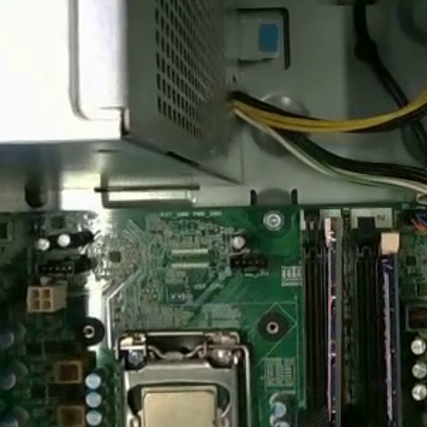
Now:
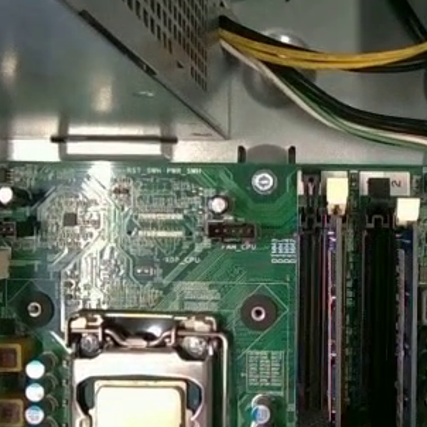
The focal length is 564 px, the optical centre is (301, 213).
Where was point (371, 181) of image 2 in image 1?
[360, 219]
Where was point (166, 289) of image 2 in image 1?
[196, 310]
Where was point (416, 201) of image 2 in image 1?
[396, 235]
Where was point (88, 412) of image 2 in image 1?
[137, 413]
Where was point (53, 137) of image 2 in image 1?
[96, 188]
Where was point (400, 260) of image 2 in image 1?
[385, 282]
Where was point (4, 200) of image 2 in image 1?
[63, 244]
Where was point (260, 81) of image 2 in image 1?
[266, 136]
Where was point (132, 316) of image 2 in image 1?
[169, 334]
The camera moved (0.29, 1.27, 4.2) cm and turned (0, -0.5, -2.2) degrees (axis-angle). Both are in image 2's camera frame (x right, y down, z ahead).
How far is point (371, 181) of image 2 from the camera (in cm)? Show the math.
Match in image 1: (360, 219)
Lens distortion: small
Corrected for the turn = (360, 219) rotated by (0, 0.5, 2.2) degrees = (365, 221)
Disparity in y = 221 − 181 = 40 px
Pixels from centre = 221 − 213 = 8 px
Depth = (focal length × move down − pixels from centre × move ahead) ÷ disparity = (564 × 1.27 − 8 × 4.2) ÷ 40 = (716.28 − 33.6) ÷ 40 = 682.68 ÷ 40 = 17.1 cm
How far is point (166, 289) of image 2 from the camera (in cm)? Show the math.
Match in image 1: (196, 310)
Lens distortion: small
Corrected for the turn = (196, 310) rotated by (0, 0.5, 2.2) degrees = (197, 306)
Disparity in x = 197 − 166 = 31 px
Pixels from centre = 197 − 301 = -104 px
Depth = (focal length × move right − pixels from centre × move ahead) ÷ disparity = (564 × 0.29 − (-104) × 4.2) ÷ 31 = (163.56 − (-436.8)) ÷ 31 = 600.36 ÷ 31 = 19.4 cm
